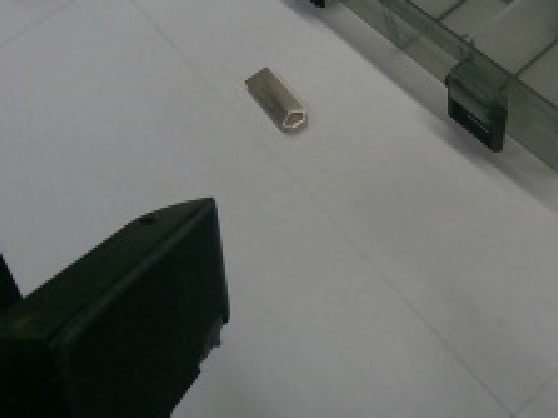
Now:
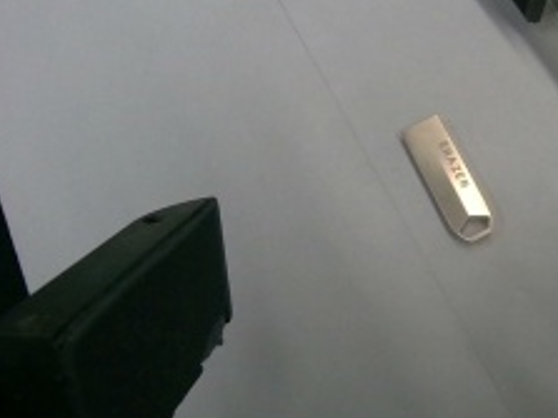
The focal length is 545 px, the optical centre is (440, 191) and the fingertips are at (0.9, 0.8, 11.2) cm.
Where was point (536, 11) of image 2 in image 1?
out of view
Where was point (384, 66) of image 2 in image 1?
[231, 51]
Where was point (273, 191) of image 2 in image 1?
[165, 135]
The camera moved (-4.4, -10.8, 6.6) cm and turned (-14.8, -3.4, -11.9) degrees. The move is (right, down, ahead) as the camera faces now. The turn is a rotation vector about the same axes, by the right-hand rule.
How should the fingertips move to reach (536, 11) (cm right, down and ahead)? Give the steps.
Match in image 1: out of view, so can't triangulate
Estimated depth ~ 15.7 cm
Right of the camera = (x - centre x) * depth / focal length = (536 - 440) * 15.7 / 545 = 2.8 cm
Down from the camera = (y - centre y) * depth / focal length = (11 - 191) * 15.7 / 545 = -5.2 cm
Offset = (right, down, depth) - fingertips = (2.8, -5.2, 15.7) - (0.9, 0.8, 11.2) = (1.9, -6.0, 4.5) cm
Between the fingers? no
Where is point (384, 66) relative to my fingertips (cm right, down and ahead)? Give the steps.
Match in image 1: (231, 51)
Lens distortion: small
Without the rotation = (231, 51) rotated by (14.8, 3.4, 11.9) degrees = (297, -151)
Shift in y = -151 - 66 = -217 px
Pixels from centre = -151 - 191 = -342 px
Depth = (focal length * move down - pixels from centre * move ahead) / shift = (545 * (-10.8) - (-342) * 6.6) / (-217) = (-5886 - (-2257.2)) / (-217) = -3628.8 / (-217) = 16.7 cm
Right of the camera = (x - centre x) * depth / focal length = (384 - 440) * 16.7 / 545 = -1.7 cm
Down from the camera = (y - centre y) * depth / focal length = (66 - 191) * 16.7 / 545 = -3.8 cm
Offset = (right, down, depth) - fingertips = (-1.7, -3.8, 16.7) - (0.9, 0.8, 11.2) = (-2.6, -4.6, 5.5) cm
Between the fingers? no
